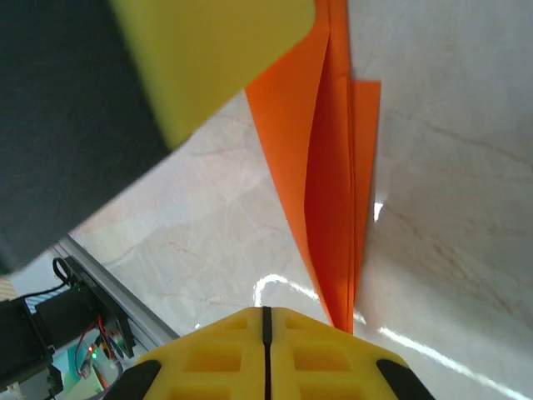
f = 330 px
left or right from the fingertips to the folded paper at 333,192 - right
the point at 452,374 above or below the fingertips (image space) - below
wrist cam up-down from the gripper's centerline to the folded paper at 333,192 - up by 1.2 in
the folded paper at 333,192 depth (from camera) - 4.0 in
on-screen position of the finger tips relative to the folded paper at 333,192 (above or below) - below
